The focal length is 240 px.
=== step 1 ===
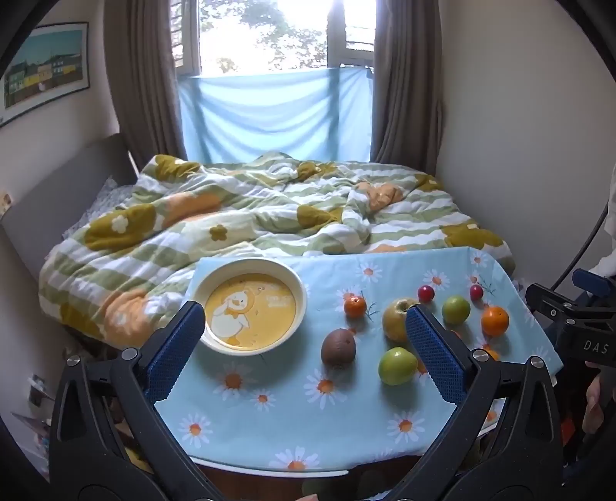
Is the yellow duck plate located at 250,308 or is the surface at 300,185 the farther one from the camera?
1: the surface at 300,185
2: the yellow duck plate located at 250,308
1

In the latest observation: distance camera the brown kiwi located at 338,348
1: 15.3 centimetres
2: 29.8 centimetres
2

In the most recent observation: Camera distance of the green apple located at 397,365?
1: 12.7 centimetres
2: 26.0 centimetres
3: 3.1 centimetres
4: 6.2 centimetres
2

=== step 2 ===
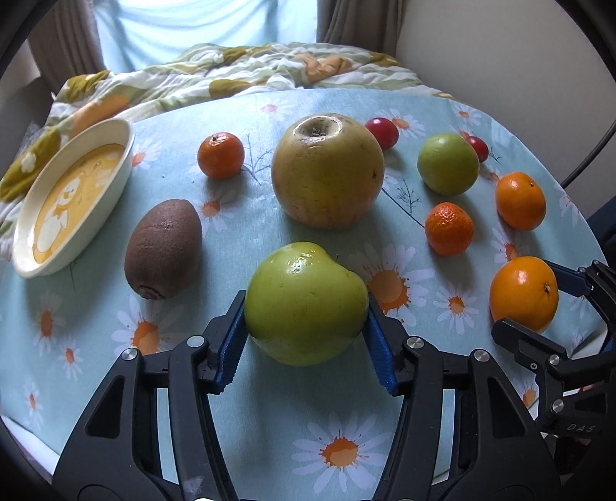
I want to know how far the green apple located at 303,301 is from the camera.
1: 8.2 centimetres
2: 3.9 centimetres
1

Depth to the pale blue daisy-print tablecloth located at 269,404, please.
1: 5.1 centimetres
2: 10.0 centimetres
2

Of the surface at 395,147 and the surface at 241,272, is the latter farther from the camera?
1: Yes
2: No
2

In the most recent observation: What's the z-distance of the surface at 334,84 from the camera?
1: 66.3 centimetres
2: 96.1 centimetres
1

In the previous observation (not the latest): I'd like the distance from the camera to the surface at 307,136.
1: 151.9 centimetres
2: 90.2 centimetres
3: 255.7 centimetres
1

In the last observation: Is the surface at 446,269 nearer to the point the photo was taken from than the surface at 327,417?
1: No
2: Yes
1

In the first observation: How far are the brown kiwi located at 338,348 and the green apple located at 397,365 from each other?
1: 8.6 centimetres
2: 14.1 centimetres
1

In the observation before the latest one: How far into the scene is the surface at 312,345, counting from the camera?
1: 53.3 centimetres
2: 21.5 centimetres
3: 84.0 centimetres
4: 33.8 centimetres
4

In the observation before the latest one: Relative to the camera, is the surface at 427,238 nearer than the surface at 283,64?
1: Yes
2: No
1

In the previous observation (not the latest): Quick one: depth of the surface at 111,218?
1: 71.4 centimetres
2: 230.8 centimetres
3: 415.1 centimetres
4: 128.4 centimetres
1

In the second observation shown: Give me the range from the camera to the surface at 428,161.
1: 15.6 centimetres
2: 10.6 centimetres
1

